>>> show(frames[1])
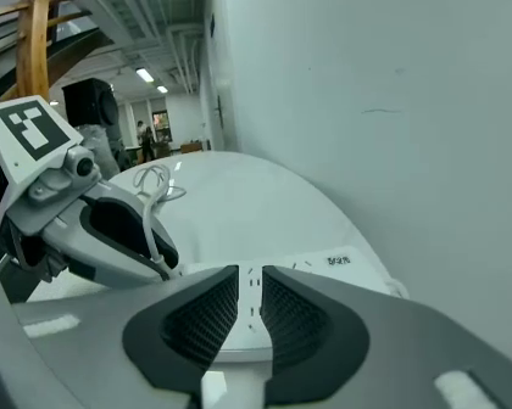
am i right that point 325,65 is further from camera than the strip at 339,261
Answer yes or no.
yes
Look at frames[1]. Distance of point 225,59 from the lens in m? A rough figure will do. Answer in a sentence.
The photo places point 225,59 at a depth of 0.94 m.
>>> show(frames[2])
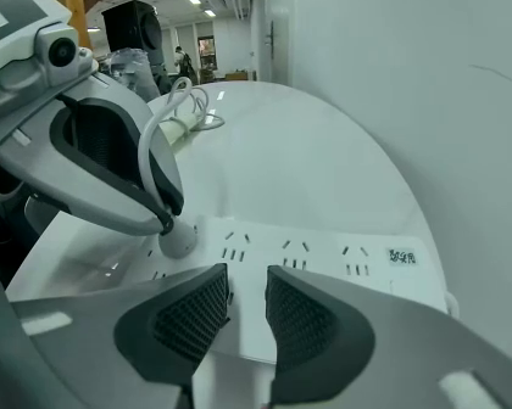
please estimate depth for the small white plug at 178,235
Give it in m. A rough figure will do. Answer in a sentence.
The range from the camera to the small white plug at 178,235 is 0.13 m.
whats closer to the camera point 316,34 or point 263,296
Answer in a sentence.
When point 316,34 and point 263,296 are compared by distance to the camera, the closer is point 263,296.
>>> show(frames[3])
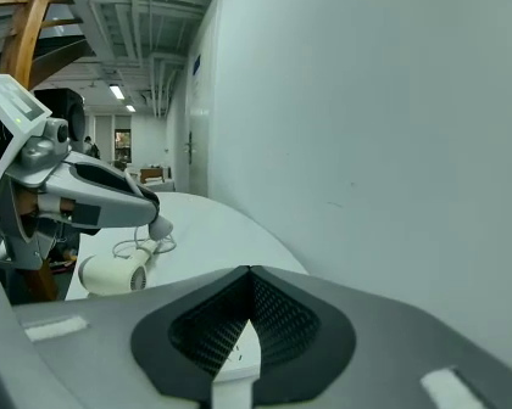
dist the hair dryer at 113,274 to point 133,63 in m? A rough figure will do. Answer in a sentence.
The estimated distance from point 133,63 to the hair dryer at 113,274 is 3.29 m.
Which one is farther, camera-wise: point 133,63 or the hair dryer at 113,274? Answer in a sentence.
Between point 133,63 and the hair dryer at 113,274, the greater distance from the camera belongs to point 133,63.
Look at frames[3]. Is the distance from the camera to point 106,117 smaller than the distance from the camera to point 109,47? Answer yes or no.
no
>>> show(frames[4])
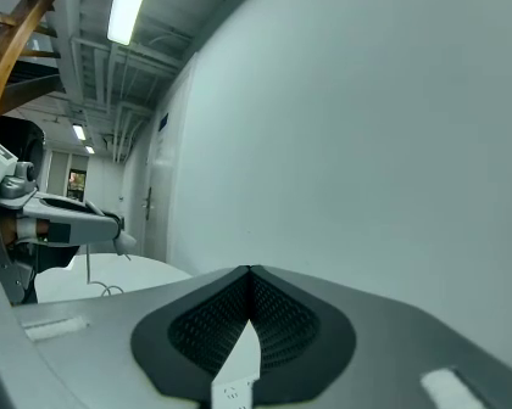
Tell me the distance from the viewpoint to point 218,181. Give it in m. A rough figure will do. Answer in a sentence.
In camera coordinates, point 218,181 has a depth of 0.66 m.
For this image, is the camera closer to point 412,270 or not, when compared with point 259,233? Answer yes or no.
yes
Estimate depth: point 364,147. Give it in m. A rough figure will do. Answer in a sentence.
The distance from the camera to point 364,147 is 0.29 m.
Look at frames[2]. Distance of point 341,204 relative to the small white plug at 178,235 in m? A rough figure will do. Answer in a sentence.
distance from the small white plug at 178,235 to point 341,204 is roughly 0.16 m
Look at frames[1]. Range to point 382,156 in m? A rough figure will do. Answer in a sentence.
Point 382,156 appears at a camera distance of 0.21 m.
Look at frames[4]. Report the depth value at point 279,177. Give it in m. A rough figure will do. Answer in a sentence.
Point 279,177 is at a depth of 0.45 m.
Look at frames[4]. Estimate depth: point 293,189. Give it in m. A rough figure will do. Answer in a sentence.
Measured from the camera, point 293,189 is 0.42 m away.
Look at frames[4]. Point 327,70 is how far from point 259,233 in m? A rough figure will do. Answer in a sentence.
In the real scene, point 259,233 and point 327,70 are separated by 0.44 m, point to point.
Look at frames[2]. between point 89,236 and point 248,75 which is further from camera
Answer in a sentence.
Of point 89,236 and point 248,75, the one with the larger depth is point 248,75.
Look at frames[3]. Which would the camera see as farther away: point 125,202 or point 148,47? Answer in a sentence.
Ranking point 125,202 and point 148,47 by depth, the farther comes out as point 148,47.
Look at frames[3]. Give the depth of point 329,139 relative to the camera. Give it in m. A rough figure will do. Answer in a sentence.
The camera is separated from point 329,139 by 0.34 m.
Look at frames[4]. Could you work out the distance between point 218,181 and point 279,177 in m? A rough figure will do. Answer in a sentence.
The actual distance between point 218,181 and point 279,177 is close to 0.29 m.
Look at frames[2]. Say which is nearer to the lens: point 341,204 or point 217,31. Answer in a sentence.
Of point 341,204 and point 217,31, the camera is closer to point 341,204.
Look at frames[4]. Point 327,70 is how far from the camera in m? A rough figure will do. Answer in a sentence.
The distance between the camera and point 327,70 comes out to 0.34 m.
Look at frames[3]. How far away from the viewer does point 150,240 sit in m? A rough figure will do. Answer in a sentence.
In camera coordinates, point 150,240 has a depth of 0.43 m.
